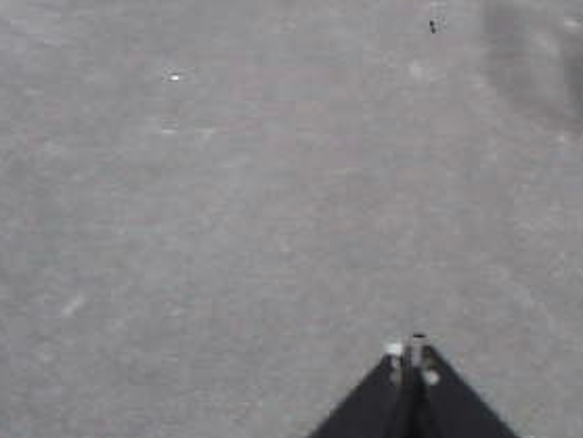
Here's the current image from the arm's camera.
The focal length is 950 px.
Operator: For pixel 405,304 and pixel 193,34, which is farther from the camera?
Robot: pixel 193,34
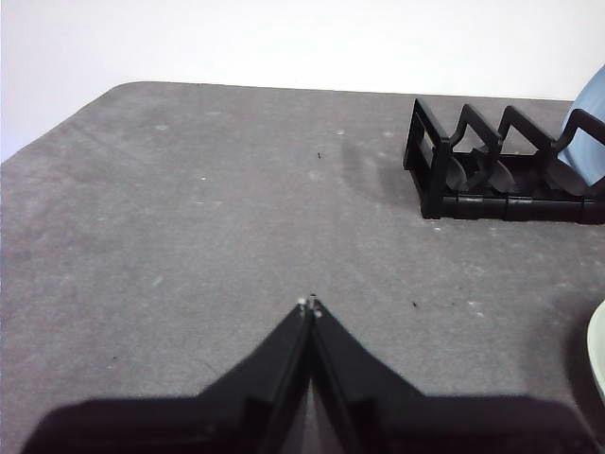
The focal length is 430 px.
Operator: For pixel 147,334 and pixel 266,21, which is farther from the camera?
Robot: pixel 266,21
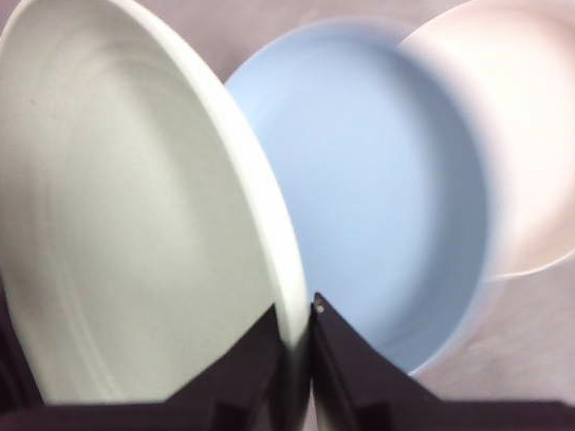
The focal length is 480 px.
Operator: For pixel 402,24 and pixel 282,238, which is farther from the camera?
Robot: pixel 402,24
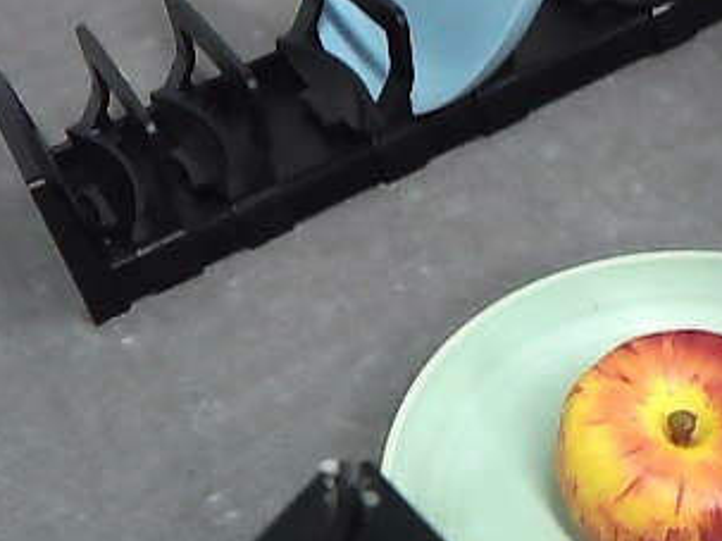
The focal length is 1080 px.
Operator: For pixel 13,532 and pixel 430,60, which is farther from the camera?
Robot: pixel 430,60
